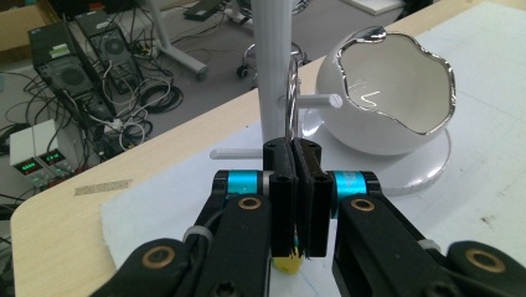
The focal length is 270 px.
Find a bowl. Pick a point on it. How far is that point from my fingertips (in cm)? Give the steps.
Where the fingertips would meet: at (286, 166), depth ≈ 11.4 cm
Bowl: at (391, 79), depth ≈ 30.1 cm
Forward = object depth − fingertip depth = 30.1 − 11.4 = 18.7 cm
Right of the fingertips ≈ 13.4 cm
Down from the fingertips ≈ -8.5 cm
Straight-line distance = √(forward² + right² + down²) = √(18.7² + 13.4² + (-8.5)²) = 24.5 cm
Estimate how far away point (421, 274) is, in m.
0.05
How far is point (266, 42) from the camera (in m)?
0.14
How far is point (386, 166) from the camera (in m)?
0.28
